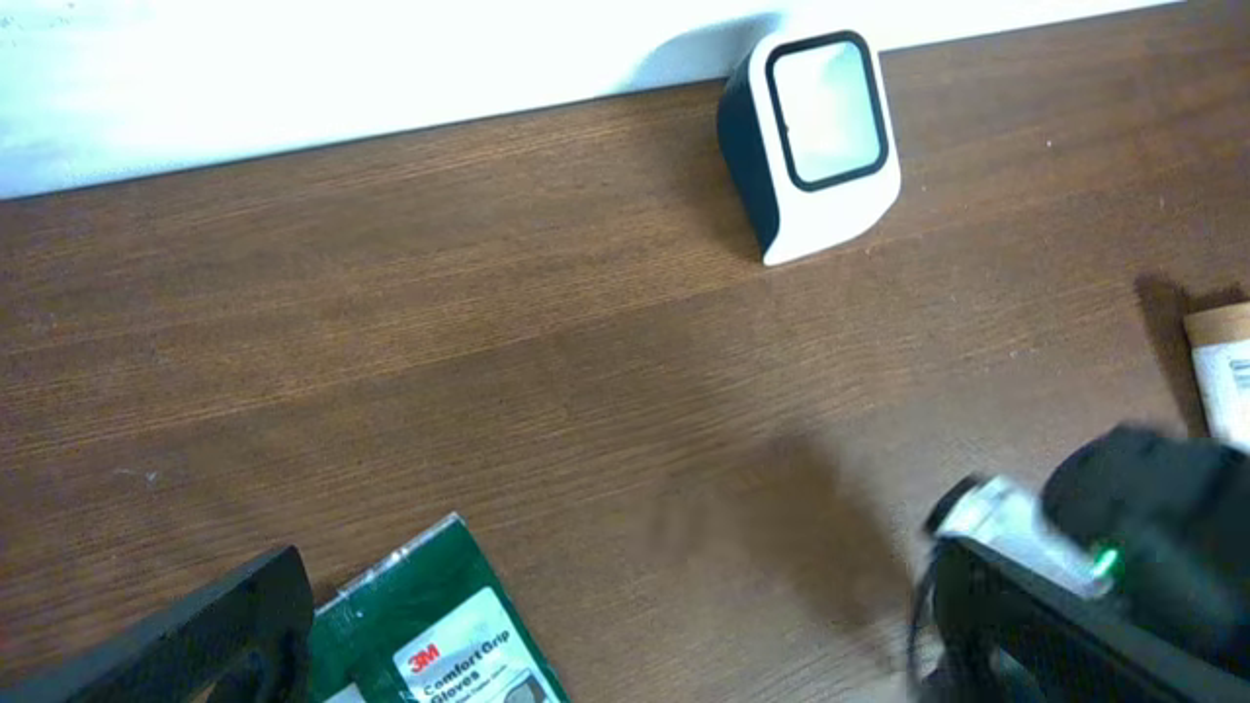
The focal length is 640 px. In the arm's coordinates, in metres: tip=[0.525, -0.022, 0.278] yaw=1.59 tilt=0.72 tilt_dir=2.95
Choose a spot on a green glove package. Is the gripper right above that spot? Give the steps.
Green glove package: pixel (418, 637)
Spot straight below the gripper: (534, 524)
Error right in the image ≈ -0.059 m
Error up in the image ≈ -0.058 m
Image right, in the arm's axes = (cos(yaw), sin(yaw)) = (cos(1.59), sin(1.59)) = (-0.019, 1.000)
Image up, in the arm's axes = (-sin(yaw), cos(yaw)) = (-1.000, -0.019)
Move = error right × image right + error up × image up = -0.059 × (-0.019, 1.000) + (-0.058) × (-1.000, -0.019) = (0.059, -0.058) m
New position = tip + move = (0.525, -0.022) + (0.059, -0.058) = (0.584, -0.080) m
Distance to move = √(0.059² + (-0.058)²) = 0.083 m
Lined up (within 0.02 m)? 0.083 ≥ 0.02, so no
